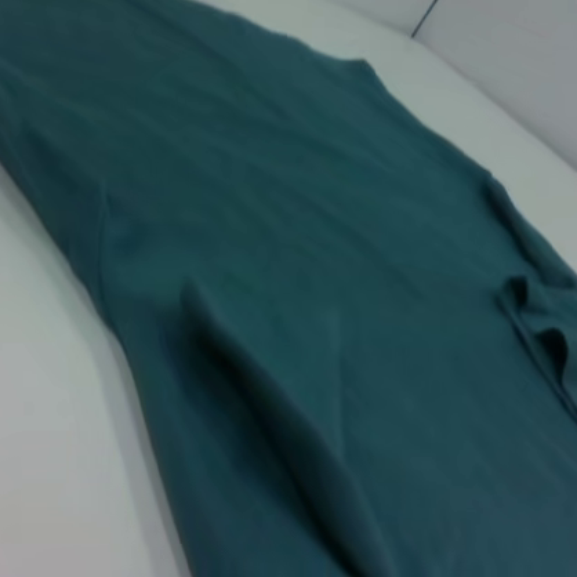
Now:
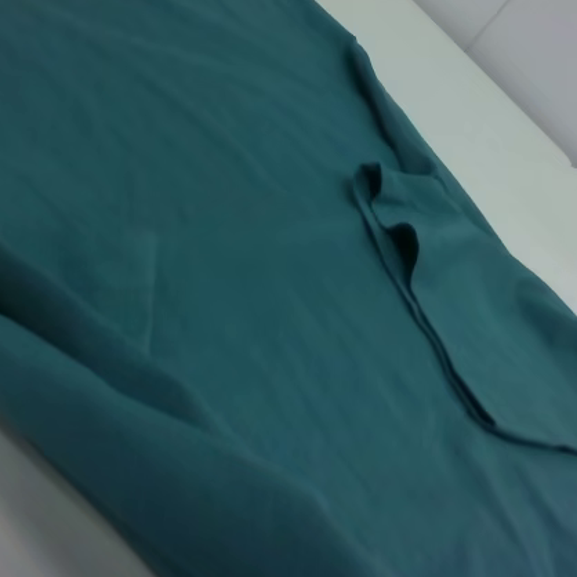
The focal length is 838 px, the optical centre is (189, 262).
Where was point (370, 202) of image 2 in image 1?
[518, 310]
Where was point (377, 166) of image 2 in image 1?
[523, 279]
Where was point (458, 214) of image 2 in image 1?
out of view
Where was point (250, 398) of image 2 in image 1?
[426, 456]
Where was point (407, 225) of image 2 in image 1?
[556, 330]
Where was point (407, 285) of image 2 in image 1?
[559, 382]
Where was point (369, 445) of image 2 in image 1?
[535, 508]
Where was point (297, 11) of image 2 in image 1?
[434, 151]
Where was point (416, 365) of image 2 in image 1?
[573, 450]
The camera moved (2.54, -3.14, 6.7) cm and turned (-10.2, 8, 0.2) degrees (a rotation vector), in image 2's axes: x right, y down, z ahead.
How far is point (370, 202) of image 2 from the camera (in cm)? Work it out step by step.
In image 1: (518, 310)
Lens distortion: small
Corrected for the turn = (518, 310) rotated by (10.2, -8, -0.2) degrees = (390, 160)
Parallax in y = 160 - 202 = -42 px
Pixels from centre = 160 - 262 = -102 px
Depth = (focal length · move down - pixels from centre · move ahead) / parallax = (838 · (-3.14) - (-102) · 6.7) / (-42) = (-2631.32 - (-683.4)) / (-42) = -1947.92 / (-42) = 46.4 cm
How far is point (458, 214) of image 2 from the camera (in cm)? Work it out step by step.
In image 1: out of view, so can't triangulate
Estimated depth ≈ 50.7 cm
